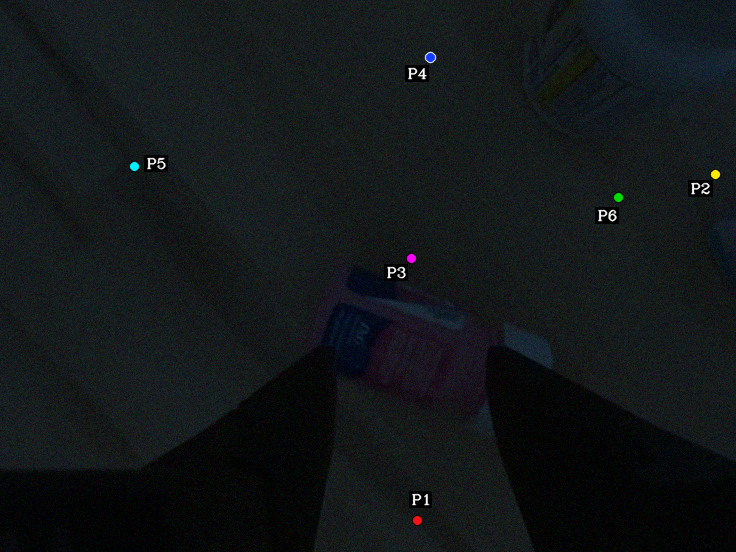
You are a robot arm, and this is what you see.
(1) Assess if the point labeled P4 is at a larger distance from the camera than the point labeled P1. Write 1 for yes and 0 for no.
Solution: 0
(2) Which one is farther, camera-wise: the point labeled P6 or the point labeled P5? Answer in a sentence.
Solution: The point labeled P5 lies farther out.
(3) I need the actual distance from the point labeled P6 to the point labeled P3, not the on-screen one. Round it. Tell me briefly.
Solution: Roughly 0.08 m.
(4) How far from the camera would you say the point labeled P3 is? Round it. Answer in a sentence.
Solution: The point labeled P3 sits about 0.19 m away.
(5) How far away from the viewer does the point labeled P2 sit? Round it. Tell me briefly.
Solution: Somewhere near 0.18 m.
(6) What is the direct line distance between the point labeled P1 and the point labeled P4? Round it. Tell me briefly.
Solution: 0.30 m
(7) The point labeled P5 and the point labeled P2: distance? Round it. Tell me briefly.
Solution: Straight line: 0.33 m.
